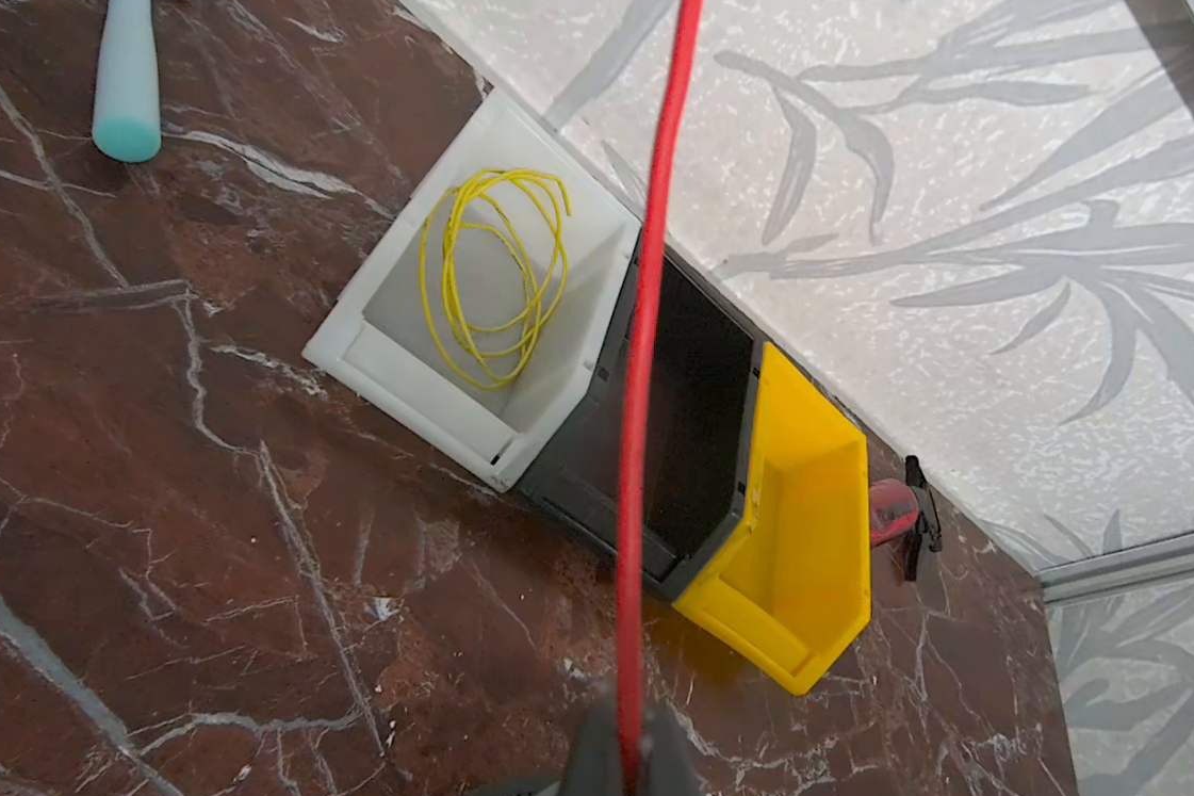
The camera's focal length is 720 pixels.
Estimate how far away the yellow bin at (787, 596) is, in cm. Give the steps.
Real size ~ 18.5 cm
Edges: (754, 662), (840, 412)
Size in the image = sqrt((840 - 754)**2 + (662 - 412)**2) = 264 px
Depth = focal length * real size / size in the image = 720 * 18.5 / 264 = 50.5 cm
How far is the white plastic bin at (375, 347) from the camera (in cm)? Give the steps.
Real size ~ 12.1 cm
Edges: (396, 220), (595, 363)
Size in the image = sqrt((595 - 396)**2 + (363 - 220)**2) = 245 px
Depth = focal length * real size / size in the image = 720 * 12.1 / 245 = 35.6 cm
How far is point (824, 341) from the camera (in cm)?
72.4
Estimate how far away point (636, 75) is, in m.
0.57
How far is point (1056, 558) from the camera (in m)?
0.90
